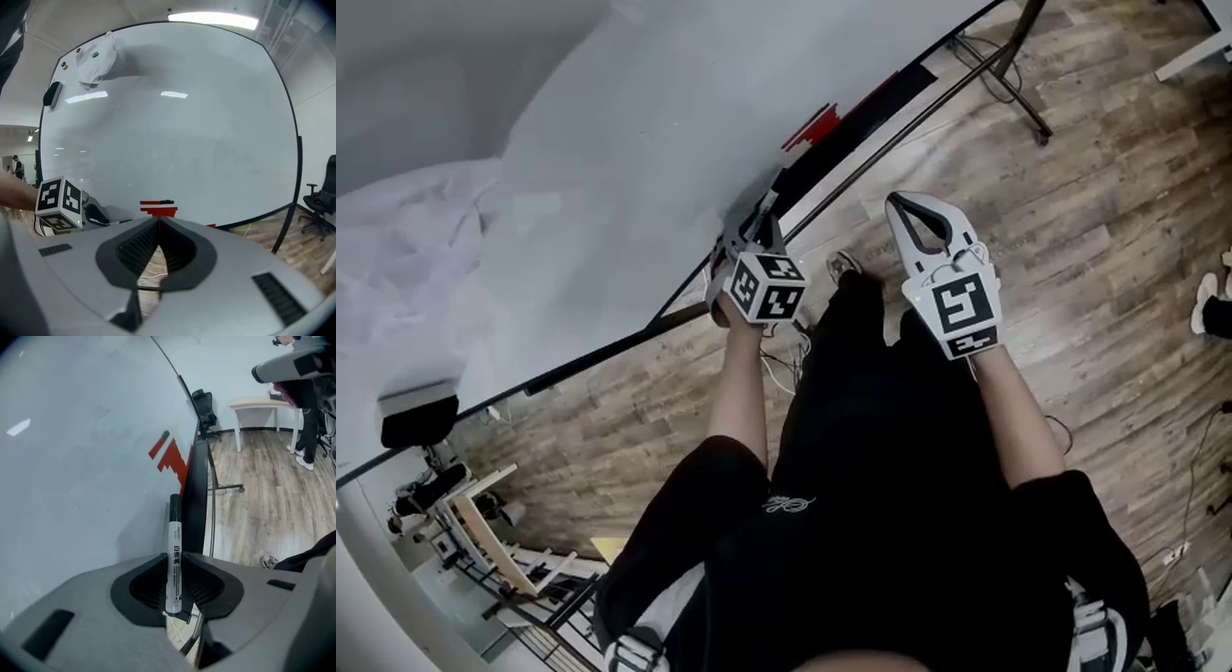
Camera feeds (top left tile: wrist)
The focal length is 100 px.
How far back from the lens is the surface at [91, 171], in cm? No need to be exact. 25
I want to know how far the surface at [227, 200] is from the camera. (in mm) 265
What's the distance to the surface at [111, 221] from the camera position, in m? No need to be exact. 0.27
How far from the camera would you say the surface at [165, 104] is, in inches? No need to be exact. 9
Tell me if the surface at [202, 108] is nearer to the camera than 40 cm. Yes.
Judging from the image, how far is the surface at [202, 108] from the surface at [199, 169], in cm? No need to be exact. 17
